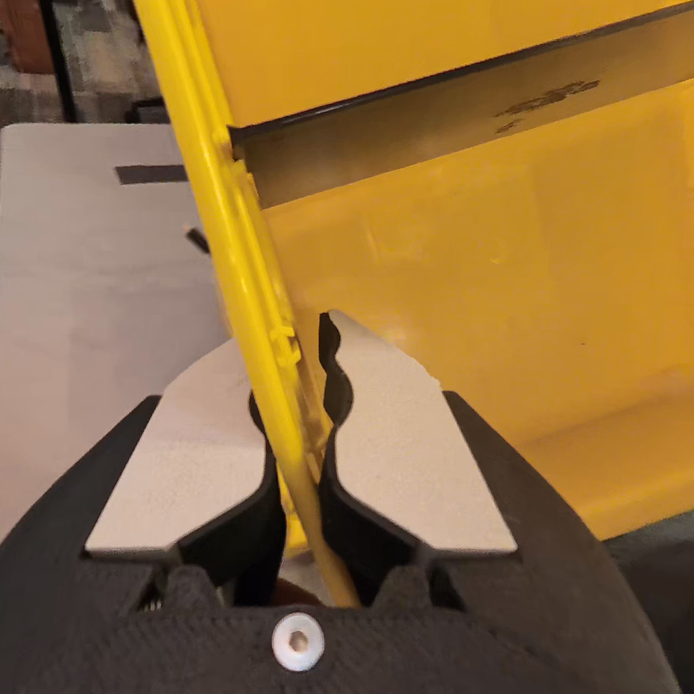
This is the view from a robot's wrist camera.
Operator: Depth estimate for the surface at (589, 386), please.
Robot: approximately 20.9 centimetres
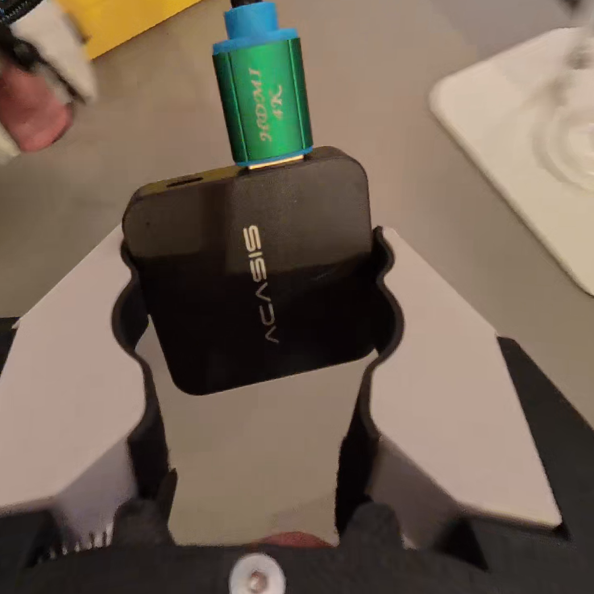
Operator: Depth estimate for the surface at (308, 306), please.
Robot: approximately 12.0 centimetres
